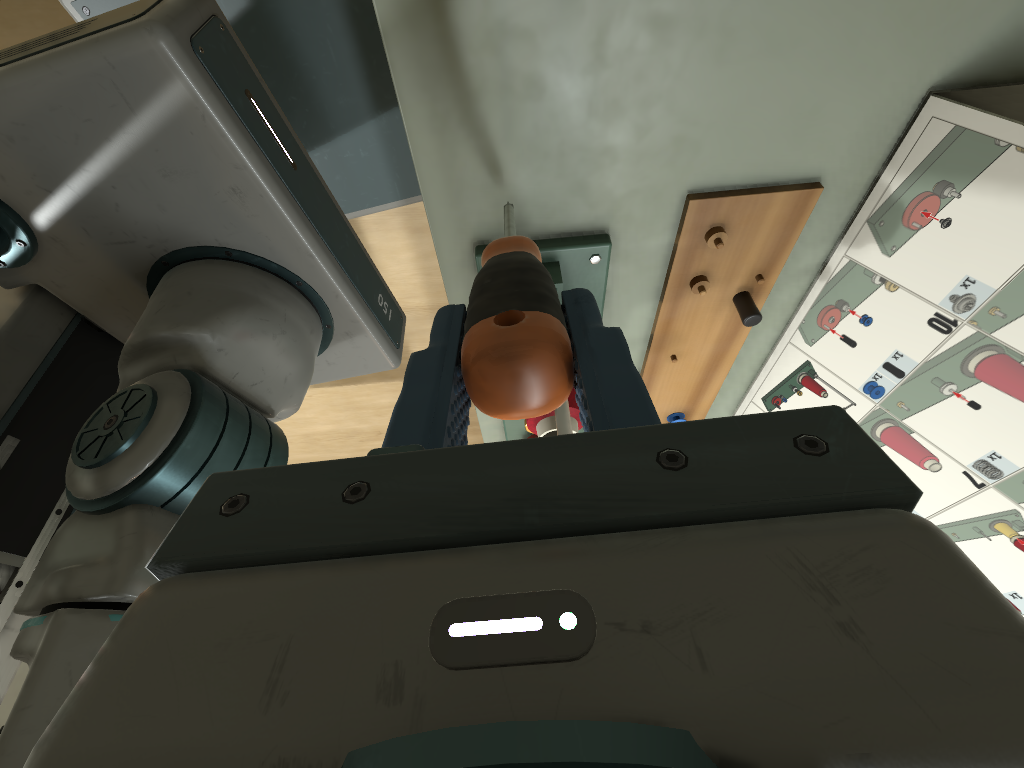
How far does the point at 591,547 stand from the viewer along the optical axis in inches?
2.35

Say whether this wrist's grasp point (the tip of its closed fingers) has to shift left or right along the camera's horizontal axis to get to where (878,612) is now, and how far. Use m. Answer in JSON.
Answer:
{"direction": "right", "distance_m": 0.037}

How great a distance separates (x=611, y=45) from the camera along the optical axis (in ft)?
0.791

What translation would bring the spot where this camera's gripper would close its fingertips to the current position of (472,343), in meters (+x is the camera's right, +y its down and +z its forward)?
(-0.012, 0.011, -0.040)

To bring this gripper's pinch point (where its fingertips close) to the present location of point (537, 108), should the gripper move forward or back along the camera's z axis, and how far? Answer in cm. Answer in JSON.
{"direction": "forward", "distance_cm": 10.2}

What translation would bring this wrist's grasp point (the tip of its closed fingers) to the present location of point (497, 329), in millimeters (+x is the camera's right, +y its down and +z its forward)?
(-5, 8, -41)

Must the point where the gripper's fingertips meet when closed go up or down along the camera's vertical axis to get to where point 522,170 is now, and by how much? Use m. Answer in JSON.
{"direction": "up", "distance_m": 0.115}

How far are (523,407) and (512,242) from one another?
3.56 inches

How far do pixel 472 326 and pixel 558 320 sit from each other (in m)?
0.024

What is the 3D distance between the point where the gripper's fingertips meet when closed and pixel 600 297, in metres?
0.223

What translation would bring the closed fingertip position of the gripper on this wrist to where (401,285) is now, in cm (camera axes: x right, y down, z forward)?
(-34.1, -28.0, 123.9)

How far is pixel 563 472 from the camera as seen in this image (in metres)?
0.071

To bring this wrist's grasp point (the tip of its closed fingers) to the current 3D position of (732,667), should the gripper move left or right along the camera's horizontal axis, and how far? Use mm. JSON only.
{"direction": "right", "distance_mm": 21}

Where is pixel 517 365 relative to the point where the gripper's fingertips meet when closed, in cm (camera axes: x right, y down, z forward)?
(0.0, 1.7, -4.4)

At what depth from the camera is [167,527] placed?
306 millimetres

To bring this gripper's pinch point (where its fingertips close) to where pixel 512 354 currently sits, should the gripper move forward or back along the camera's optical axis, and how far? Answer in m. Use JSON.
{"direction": "back", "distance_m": 0.044}

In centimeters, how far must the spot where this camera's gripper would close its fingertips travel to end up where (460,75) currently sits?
17.2

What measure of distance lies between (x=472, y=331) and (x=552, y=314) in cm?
2.3

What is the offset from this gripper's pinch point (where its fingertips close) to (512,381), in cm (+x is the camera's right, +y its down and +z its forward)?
(-0.1, 2.1, -4.1)

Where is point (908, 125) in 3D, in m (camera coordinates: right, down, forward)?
(0.246, -0.160, 0.283)
